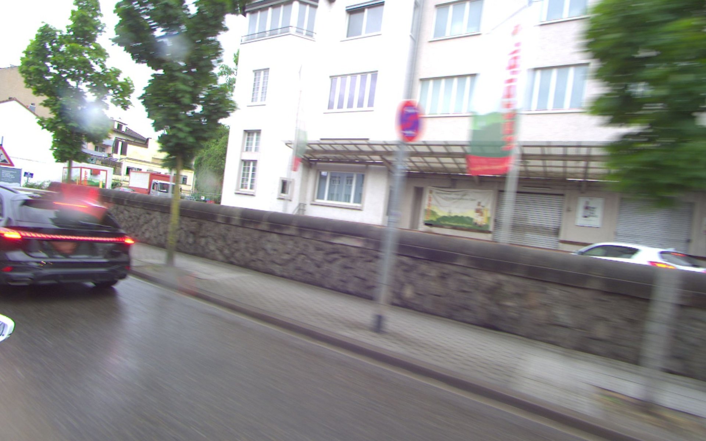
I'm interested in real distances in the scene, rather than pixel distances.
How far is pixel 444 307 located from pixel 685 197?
3751 millimetres

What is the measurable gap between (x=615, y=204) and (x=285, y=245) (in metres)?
15.0

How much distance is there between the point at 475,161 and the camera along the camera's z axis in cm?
760

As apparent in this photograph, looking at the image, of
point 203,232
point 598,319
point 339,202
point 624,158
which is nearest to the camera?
point 624,158

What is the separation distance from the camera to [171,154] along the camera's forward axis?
25.7ft

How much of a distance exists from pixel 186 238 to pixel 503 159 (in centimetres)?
879

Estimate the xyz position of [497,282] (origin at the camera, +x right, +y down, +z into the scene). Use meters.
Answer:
(2.40, 0.84, 6.10)

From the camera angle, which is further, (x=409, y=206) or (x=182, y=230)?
(x=409, y=206)

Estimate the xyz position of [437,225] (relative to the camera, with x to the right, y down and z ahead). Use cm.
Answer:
(451, -27, 1975)

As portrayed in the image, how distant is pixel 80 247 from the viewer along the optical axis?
4.94 m

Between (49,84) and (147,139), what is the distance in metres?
63.3

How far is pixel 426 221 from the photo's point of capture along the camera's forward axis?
20.2 metres

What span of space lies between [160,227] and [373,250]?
7.62m

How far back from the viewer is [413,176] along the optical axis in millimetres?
20314

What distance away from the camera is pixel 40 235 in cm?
465

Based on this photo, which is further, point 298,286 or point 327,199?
point 327,199

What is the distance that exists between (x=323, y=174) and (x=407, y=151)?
1805 cm

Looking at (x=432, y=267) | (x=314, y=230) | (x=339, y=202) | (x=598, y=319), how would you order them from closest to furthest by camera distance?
(x=598, y=319) < (x=432, y=267) < (x=314, y=230) < (x=339, y=202)

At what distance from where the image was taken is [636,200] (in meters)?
4.00

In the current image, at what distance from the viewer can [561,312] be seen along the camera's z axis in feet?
18.4

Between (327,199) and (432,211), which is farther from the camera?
(327,199)

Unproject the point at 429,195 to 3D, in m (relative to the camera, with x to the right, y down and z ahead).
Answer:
(4.16, -1.85, 20.15)

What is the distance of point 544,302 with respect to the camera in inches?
225
